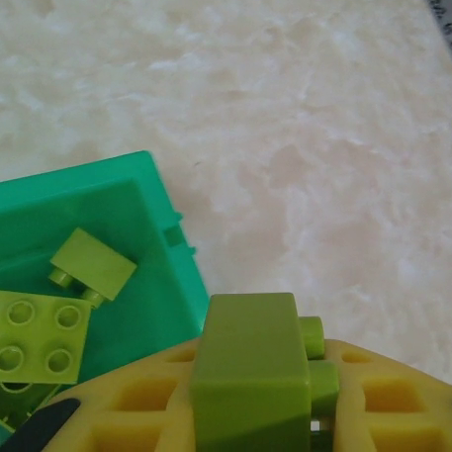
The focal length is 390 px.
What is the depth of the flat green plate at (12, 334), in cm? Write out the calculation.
True size ≈ 3.2 cm
Edge pixels: (18, 382), (22, 292)
Size in pixels = √((22 − 18)² + (382 − 292)²) = 90 px
Depth = focal length × true size / size in pixels = 390 × 3.2 / 90 = 13.9 cm
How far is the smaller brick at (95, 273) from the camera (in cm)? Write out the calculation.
True size ≈ 3.2 cm
Edge pixels: (60, 248), (120, 291)
Size in pixels = √((120 − 60)² + (291 − 248)²) = 74 px
Depth = focal length × true size / size in pixels = 390 × 3.2 / 74 = 16.9 cm
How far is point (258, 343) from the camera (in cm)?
7.3
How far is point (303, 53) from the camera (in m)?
0.310
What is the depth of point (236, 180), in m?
0.253
